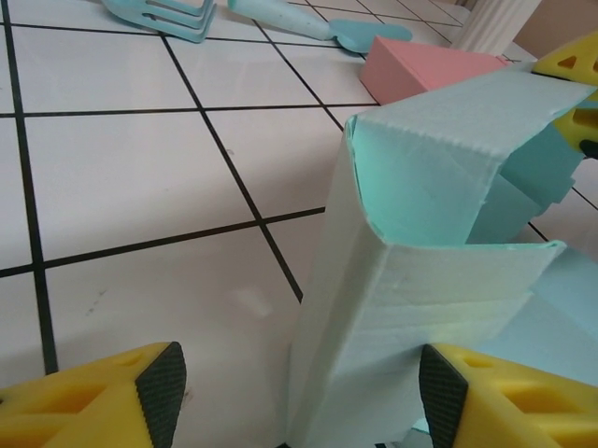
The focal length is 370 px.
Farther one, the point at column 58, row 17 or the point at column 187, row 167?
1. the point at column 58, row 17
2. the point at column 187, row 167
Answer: 1.
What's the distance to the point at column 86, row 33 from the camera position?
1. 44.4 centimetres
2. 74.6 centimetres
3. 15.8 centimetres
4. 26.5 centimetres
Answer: 4.
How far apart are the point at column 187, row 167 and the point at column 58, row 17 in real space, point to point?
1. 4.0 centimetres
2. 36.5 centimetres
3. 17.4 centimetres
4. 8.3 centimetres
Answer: 3.
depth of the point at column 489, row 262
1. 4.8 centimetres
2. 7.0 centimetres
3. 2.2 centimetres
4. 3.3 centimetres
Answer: 2.
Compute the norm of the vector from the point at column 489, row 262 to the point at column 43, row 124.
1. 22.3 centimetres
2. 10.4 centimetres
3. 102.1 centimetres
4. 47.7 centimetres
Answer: 1.
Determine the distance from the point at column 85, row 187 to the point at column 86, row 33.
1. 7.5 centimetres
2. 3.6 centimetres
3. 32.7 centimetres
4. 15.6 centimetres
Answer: 4.
